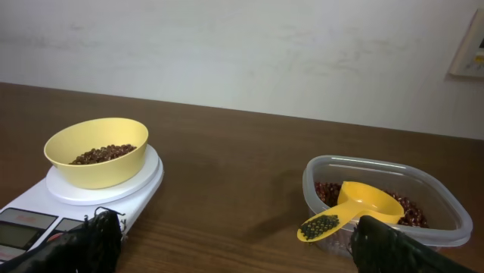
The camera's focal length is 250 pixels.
Q: Is the gap between the fingertips and the yellow scoop smaller than 180 mm?
A: no
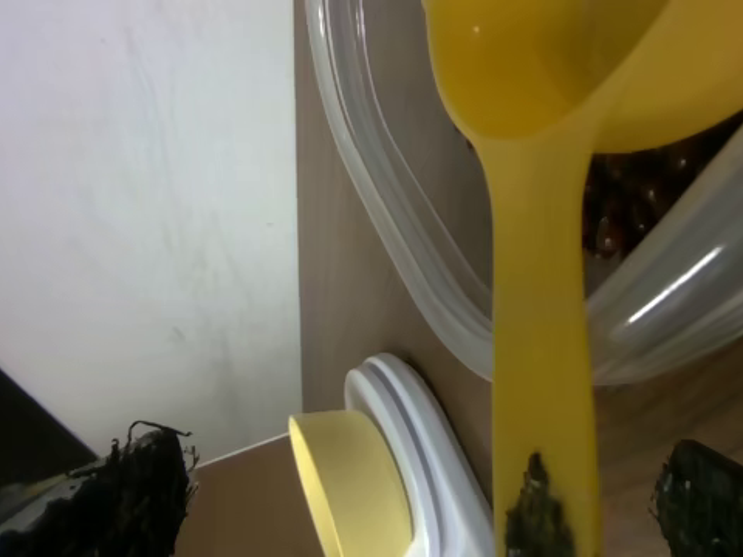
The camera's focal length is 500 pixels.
Q: Is the gap between the fingertips and the round pale-yellow plastic bowl at (349, 472) smaller than 370 mm?
A: yes
